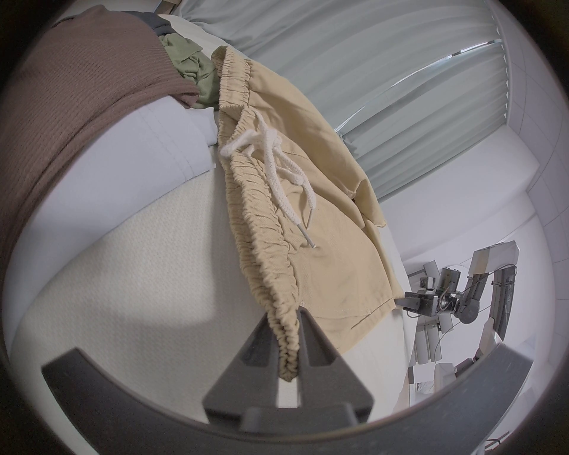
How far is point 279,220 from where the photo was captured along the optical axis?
0.105 meters

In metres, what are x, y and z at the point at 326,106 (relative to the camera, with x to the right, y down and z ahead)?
(0.323, -0.920, 0.959)

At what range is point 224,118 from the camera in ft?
0.396

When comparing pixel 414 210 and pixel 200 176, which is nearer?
pixel 200 176

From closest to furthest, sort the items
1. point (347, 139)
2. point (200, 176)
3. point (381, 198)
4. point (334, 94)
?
1. point (200, 176)
2. point (334, 94)
3. point (347, 139)
4. point (381, 198)

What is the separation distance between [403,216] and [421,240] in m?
0.426

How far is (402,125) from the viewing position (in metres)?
1.016

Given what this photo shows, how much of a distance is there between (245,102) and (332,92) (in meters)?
1.179

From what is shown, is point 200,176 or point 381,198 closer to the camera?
point 200,176

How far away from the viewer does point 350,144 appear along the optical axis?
123.2cm

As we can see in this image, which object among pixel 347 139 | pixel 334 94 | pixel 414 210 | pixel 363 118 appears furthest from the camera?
pixel 414 210

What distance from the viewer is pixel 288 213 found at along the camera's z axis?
0.109 meters

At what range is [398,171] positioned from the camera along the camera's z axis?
1508 millimetres

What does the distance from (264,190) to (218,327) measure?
0.293 feet

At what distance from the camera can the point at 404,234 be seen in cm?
174.4

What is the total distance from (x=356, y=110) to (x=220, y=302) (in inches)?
56.77

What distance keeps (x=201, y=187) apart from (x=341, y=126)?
141.6cm

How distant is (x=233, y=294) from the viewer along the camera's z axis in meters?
0.078

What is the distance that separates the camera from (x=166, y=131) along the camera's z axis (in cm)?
6.1

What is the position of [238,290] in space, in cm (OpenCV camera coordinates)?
(-2.6, 3.5, 8.1)

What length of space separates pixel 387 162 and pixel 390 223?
832 mm

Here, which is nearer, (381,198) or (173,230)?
(173,230)

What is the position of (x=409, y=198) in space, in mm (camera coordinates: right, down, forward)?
(1673, -385, 1684)
